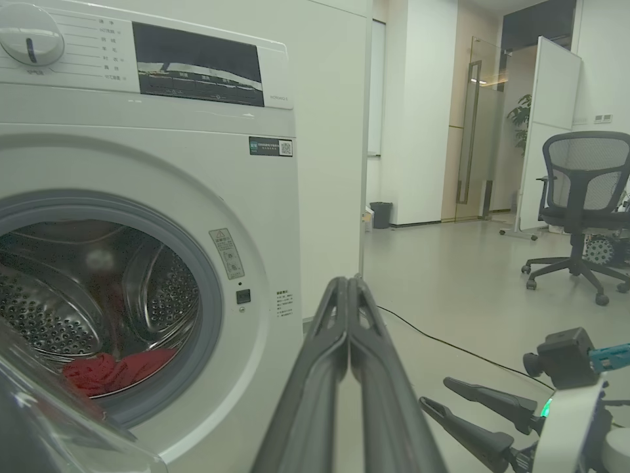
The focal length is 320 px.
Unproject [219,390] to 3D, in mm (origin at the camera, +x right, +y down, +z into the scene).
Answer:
(-140, 226, 492)

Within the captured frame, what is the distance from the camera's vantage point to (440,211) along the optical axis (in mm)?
4017

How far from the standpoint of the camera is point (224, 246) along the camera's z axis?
0.455 m

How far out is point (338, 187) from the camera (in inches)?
47.17

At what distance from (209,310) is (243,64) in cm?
32.8

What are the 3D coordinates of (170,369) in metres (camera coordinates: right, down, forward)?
(-0.211, 0.195, 0.495)

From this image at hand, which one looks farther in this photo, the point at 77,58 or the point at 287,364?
the point at 287,364

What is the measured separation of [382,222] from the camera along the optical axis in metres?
3.786

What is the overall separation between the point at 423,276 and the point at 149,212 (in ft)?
6.197

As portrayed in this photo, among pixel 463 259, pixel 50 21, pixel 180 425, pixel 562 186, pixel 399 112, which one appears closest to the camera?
pixel 50 21

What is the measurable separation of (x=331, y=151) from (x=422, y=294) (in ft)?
3.274

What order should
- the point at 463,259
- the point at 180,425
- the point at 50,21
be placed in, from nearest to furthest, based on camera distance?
the point at 50,21 → the point at 180,425 → the point at 463,259

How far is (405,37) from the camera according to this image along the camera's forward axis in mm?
3237

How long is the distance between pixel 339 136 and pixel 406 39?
2.829m

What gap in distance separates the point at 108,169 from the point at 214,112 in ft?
0.444

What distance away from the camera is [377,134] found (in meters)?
3.782

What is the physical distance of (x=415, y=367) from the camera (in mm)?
1100

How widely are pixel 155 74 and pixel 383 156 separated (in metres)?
3.675

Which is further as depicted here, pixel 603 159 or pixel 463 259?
pixel 463 259

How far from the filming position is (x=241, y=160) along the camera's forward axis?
0.430 m

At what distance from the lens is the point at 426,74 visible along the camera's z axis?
344.0 cm

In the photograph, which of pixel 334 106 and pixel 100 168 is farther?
pixel 334 106

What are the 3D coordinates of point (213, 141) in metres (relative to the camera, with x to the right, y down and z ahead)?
(-0.126, -0.118, 0.409)
